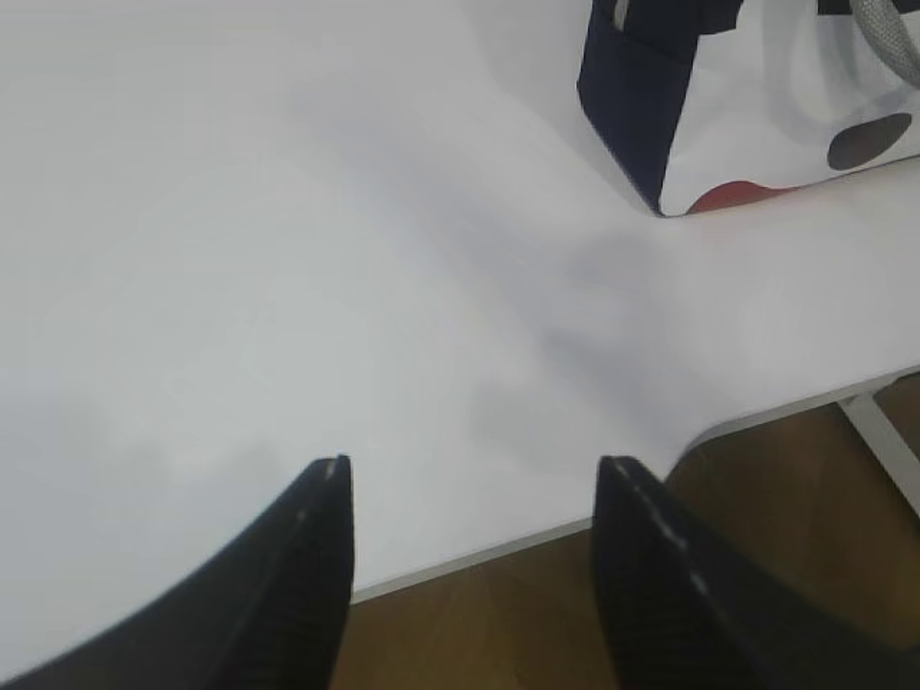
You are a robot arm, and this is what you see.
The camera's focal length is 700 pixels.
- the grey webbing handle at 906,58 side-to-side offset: 20.3 cm to the right
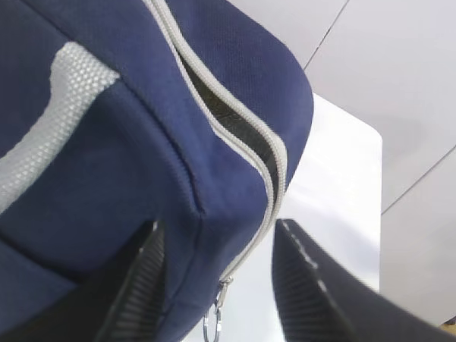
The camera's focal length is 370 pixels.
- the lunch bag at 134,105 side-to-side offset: 2.9 cm to the left
